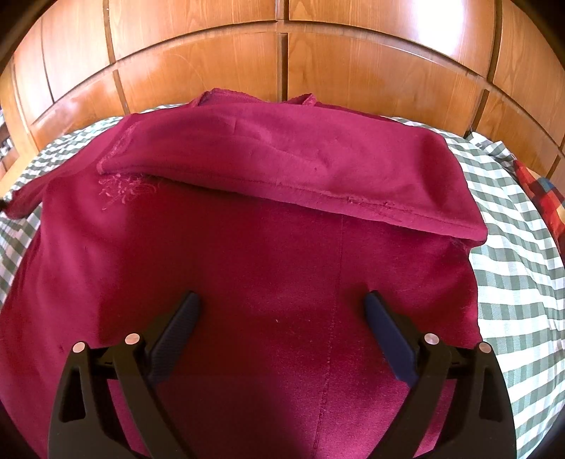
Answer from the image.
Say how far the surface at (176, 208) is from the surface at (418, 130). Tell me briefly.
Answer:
~25.2 cm
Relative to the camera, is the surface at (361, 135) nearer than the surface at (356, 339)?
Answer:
no
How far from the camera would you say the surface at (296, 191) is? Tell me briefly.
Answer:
Maybe 13.5 cm.
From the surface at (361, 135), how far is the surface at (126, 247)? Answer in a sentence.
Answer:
The distance is about 20.7 cm.
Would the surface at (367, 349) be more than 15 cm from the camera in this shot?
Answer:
no
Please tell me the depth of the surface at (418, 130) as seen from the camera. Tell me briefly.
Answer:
Roughly 18.8 cm from the viewpoint.
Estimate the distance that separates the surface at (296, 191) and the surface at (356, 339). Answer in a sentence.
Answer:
It comes to 9.2 cm.
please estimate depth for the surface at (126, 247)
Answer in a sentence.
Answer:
The depth is 12.1 cm.
